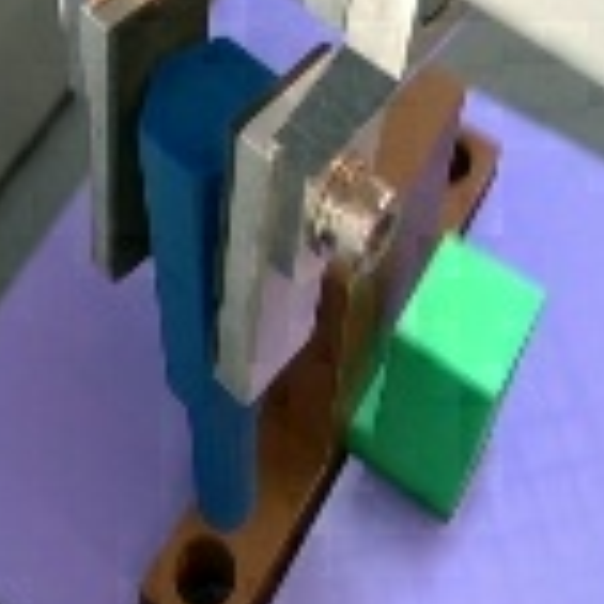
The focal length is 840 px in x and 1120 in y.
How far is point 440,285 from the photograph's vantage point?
0.803 ft

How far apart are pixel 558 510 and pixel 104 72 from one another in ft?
0.648

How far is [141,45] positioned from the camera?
5.45 inches

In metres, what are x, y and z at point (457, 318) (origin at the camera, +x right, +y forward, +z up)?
(0.041, 0.241, -0.004)

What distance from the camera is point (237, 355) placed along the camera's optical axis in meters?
0.140

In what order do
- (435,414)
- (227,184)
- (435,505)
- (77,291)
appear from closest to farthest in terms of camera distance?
(227,184), (435,414), (435,505), (77,291)

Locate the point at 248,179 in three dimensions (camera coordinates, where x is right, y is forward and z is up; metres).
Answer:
(-0.008, 0.122, 0.013)

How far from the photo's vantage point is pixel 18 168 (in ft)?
1.324

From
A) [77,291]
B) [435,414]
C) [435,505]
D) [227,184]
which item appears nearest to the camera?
[227,184]

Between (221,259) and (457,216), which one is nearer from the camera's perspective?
(221,259)

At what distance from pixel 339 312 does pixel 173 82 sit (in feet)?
0.295

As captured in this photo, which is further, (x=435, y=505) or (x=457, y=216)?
(x=457, y=216)

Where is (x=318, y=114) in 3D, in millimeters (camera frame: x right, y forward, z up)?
(2, 117, 18)

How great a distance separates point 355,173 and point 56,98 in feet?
1.080

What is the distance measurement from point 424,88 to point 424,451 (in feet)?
0.257

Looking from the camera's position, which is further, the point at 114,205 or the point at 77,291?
the point at 77,291

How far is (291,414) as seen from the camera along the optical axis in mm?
263

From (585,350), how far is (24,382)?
193mm

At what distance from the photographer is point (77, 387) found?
28.8 cm

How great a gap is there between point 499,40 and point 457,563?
244 mm

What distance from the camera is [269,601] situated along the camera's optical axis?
0.267 metres

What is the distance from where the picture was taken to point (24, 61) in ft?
1.322

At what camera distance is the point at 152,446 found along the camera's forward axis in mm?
279
